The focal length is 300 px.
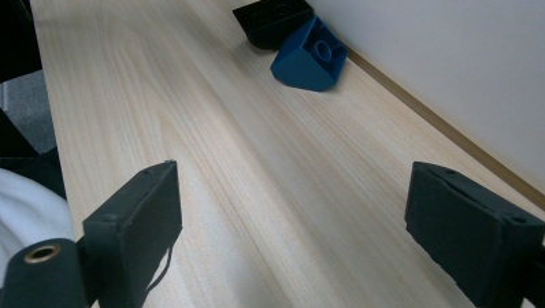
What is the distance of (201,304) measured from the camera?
12.7cm

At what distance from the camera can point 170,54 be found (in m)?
0.23

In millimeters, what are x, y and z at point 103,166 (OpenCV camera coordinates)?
(-102, 7, 176)

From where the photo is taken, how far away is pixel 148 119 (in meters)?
0.19

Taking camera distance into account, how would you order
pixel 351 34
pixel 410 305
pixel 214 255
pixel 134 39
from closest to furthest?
pixel 410 305, pixel 214 255, pixel 351 34, pixel 134 39

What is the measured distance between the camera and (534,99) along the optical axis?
4.33 inches

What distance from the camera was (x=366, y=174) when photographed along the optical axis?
0.15m

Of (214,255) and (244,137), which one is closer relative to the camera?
(214,255)

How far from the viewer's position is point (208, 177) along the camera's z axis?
0.534 feet

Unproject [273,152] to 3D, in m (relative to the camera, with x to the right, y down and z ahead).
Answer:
(0.000, -0.001, 0.167)

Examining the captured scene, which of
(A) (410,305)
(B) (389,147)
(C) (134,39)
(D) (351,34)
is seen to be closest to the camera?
(A) (410,305)

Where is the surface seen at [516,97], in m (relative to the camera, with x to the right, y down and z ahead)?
(0.094, -0.022, 0.115)

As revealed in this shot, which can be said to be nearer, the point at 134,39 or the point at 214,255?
the point at 214,255

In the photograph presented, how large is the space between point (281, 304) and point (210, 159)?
85mm

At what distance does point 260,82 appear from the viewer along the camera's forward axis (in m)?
0.20

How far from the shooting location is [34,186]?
0.21 meters

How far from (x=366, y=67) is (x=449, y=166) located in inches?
3.08

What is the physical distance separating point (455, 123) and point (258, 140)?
4.00 inches

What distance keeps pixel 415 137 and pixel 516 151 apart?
4.4 cm

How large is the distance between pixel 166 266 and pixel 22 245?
11.8 centimetres

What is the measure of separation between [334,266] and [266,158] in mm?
66

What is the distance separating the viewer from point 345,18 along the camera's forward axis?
0.18 meters

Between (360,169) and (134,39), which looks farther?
(134,39)
